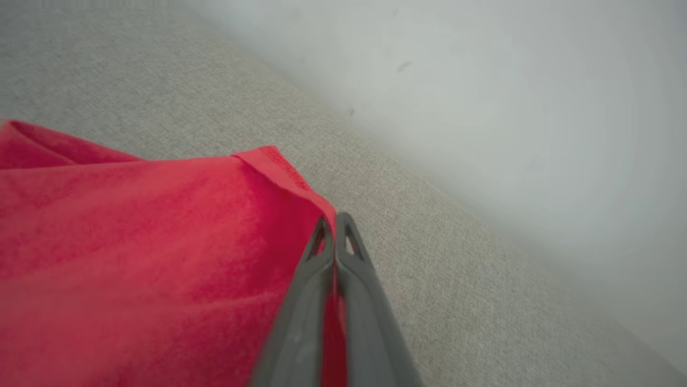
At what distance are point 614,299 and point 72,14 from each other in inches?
23.62

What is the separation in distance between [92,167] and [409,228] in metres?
0.164

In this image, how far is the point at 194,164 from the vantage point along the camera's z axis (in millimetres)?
136

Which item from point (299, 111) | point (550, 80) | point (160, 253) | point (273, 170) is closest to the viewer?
point (160, 253)

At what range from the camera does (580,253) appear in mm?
313

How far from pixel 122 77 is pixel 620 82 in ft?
1.149

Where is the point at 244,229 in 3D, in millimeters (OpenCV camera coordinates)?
(-51, 8, 134)

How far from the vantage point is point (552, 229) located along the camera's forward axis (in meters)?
0.312

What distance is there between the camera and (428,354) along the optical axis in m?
0.121

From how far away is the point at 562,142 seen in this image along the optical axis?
0.244 metres

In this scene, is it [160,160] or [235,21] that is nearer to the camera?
[160,160]

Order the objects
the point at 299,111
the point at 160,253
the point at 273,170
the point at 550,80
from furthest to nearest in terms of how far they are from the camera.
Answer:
1. the point at 550,80
2. the point at 299,111
3. the point at 273,170
4. the point at 160,253

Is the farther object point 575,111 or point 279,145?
point 575,111

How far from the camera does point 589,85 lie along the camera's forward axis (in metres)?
0.206

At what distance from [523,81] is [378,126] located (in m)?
0.159

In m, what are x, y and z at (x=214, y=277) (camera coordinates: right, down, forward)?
(-0.060, 0.030, 0.121)

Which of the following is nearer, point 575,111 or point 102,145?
point 102,145

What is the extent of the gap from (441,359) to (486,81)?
24.3 cm

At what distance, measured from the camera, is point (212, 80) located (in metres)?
0.169

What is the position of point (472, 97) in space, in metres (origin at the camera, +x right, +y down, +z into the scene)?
(0.128, -0.115, 0.259)

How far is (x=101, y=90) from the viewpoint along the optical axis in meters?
0.137

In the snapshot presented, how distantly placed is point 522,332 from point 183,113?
0.227 meters

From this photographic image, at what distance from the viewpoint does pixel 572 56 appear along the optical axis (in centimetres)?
20.0
